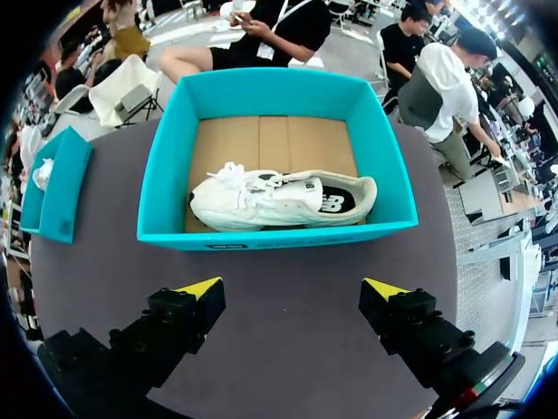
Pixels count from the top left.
Along the camera's viewing axis, pixel (177,155) is 29.2 centimeters out.
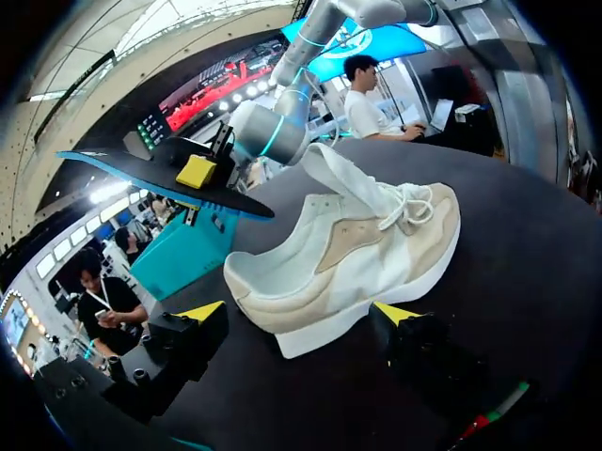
Along the camera's viewing axis, pixel (146,284) is 43.9 centimeters out.
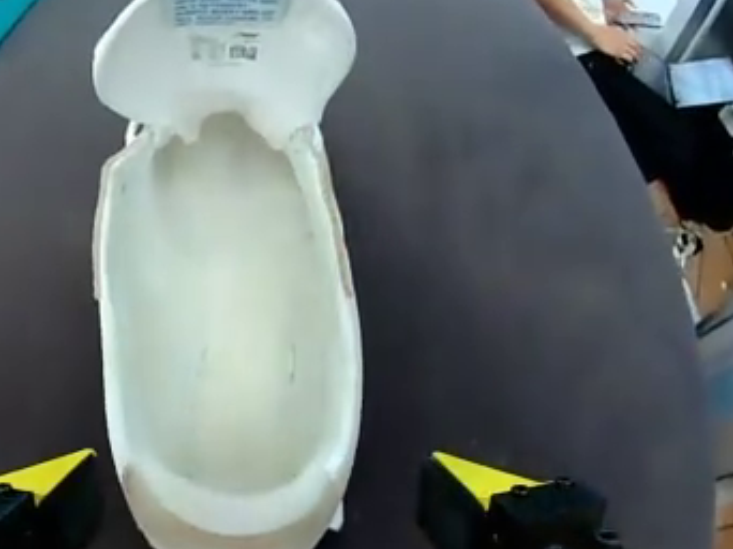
Along the camera's viewing axis, pixel (626,494) is 23.5 centimeters out.
